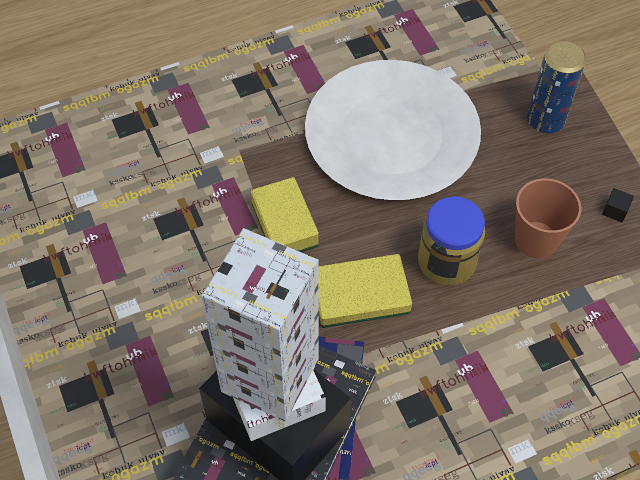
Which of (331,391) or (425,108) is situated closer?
(331,391)

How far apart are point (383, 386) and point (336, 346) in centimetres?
7.4

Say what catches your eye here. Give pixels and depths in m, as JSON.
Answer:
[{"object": "box", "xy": [264, 322], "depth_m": 0.811}, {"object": "jar", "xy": [451, 240], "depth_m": 1.179}]

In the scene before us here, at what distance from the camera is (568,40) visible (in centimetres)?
263.3

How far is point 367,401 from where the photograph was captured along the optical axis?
1.182 metres

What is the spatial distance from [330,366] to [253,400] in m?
0.193

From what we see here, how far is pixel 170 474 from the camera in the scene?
1.136 m

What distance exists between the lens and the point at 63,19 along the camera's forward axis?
266.7 cm

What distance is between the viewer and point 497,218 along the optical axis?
1313 mm

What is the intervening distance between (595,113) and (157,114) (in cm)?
60.7

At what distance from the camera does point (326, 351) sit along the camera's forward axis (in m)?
1.159

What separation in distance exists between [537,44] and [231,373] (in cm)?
191.3

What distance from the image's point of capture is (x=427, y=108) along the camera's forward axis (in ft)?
4.598

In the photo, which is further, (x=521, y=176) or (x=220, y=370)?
(x=521, y=176)

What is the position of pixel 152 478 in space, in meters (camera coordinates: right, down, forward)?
(-0.188, 0.267, 1.133)

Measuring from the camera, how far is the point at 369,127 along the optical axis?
1384mm

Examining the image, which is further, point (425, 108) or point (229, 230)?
point (425, 108)

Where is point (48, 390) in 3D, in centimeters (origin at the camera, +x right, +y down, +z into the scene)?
(-31.9, 17.7, 118.8)
